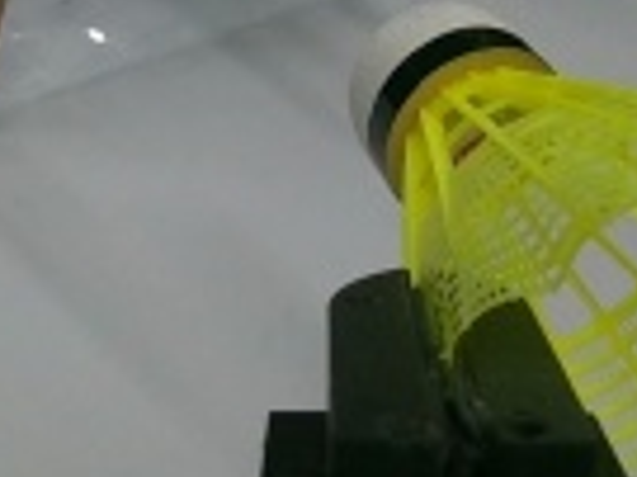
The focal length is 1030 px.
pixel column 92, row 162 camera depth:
11.9 in.
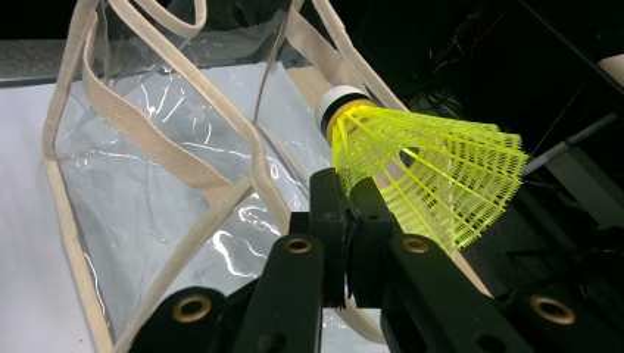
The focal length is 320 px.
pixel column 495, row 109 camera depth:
62.1 in.
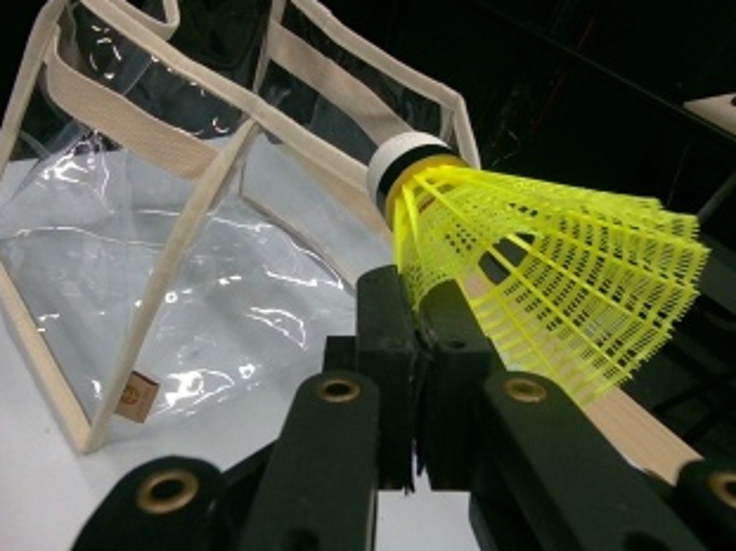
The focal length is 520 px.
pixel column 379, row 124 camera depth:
14.1 in.
